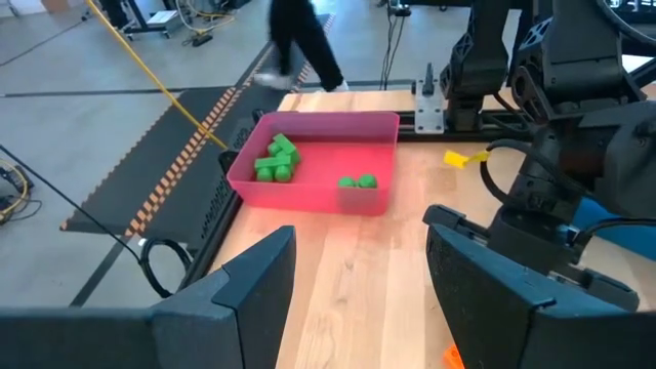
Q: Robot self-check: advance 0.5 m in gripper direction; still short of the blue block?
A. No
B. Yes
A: A
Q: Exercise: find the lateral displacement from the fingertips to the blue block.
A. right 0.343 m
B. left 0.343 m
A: A
